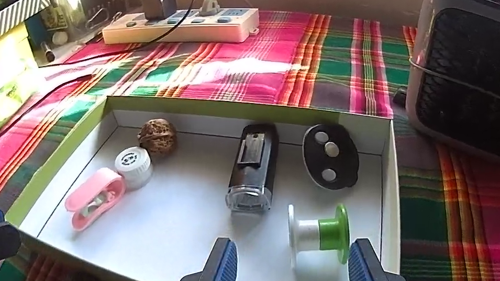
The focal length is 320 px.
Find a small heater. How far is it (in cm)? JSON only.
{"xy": [488, 59], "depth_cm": 18.0}
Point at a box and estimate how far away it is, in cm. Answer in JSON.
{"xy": [159, 234], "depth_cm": 19.1}
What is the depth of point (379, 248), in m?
0.18
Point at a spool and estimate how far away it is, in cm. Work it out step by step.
Pixel: (308, 234)
Edge pixels: (289, 237), (349, 234)
Apparent size = sqrt((349 - 289)^2 + (237 - 234)^2) = 60 px
True size: about 3.1 cm
Depth = focal length * true size / apparent size = 320 * 3.1 / 60 = 16.5 cm
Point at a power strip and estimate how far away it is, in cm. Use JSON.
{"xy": [232, 25], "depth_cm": 38.5}
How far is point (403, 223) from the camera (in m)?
0.20
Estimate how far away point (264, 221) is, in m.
0.20
